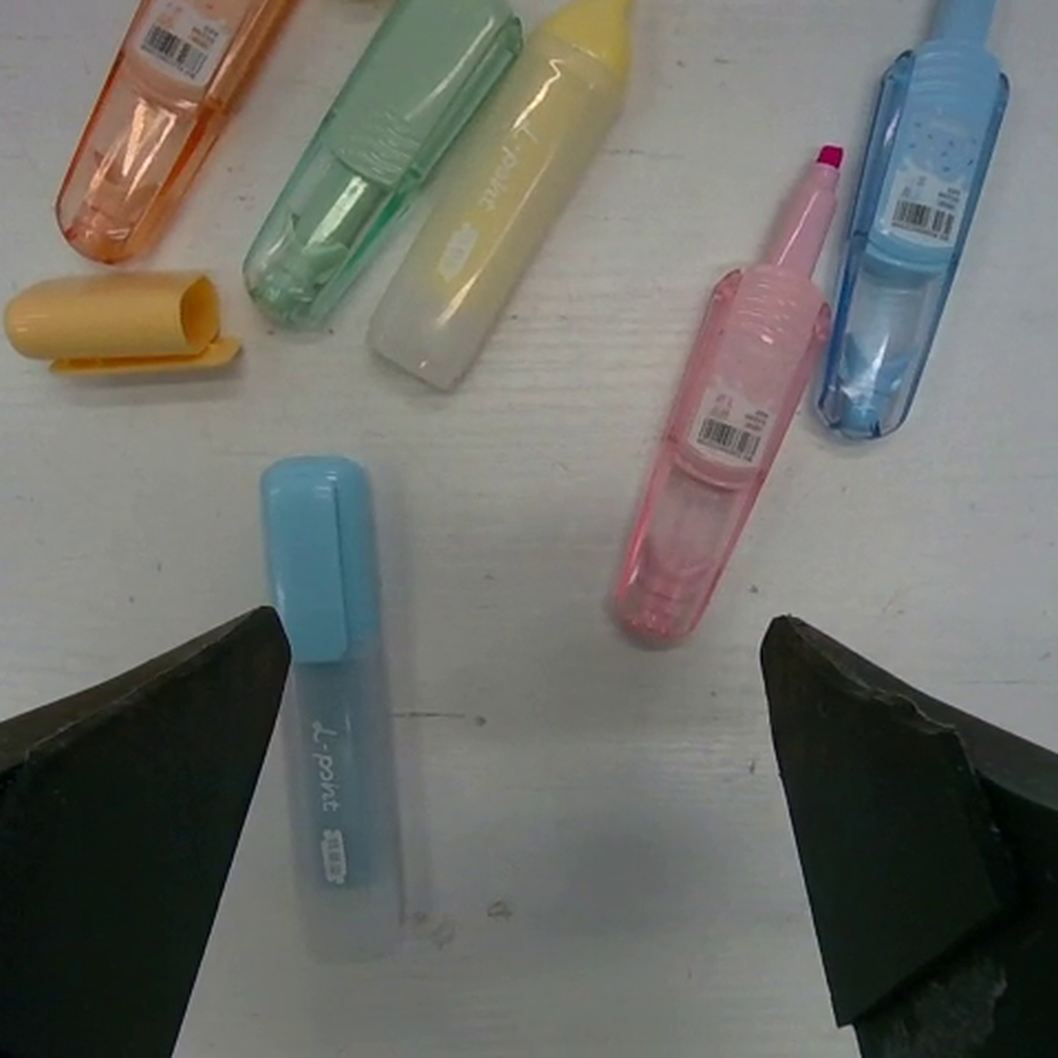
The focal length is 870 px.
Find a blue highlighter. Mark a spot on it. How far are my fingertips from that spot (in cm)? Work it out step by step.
Where the fingertips would meet: pixel (521, 638), depth ≈ 14.9 cm
Blue highlighter: pixel (320, 534), depth ≈ 18.9 cm
Forward = object depth - fingertip depth = 18.9 - 14.9 = 4.0 cm
Right of the fingertips ≈ -4.6 cm
Down from the fingertips ≈ -1.8 cm
Total distance = √(forward² + right² + down²) = √(4.0² + (-4.6)² + (-1.8)²) = 6.4 cm
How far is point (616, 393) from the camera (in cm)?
20.3
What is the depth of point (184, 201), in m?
0.198
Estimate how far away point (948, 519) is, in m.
0.205
